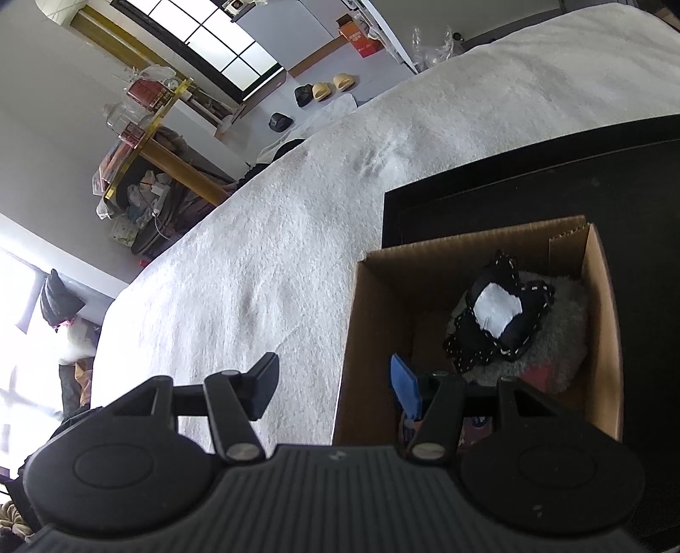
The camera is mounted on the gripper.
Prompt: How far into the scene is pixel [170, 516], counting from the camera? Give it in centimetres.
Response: 3.8 cm

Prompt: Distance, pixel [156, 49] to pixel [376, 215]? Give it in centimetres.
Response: 307.8 cm

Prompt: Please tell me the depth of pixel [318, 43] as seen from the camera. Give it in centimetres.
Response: 191.8 cm

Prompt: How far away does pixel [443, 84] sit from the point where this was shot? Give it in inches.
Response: 15.6 in

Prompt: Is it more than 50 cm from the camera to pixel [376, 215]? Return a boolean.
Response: false

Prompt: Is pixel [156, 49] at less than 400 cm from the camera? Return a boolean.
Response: true

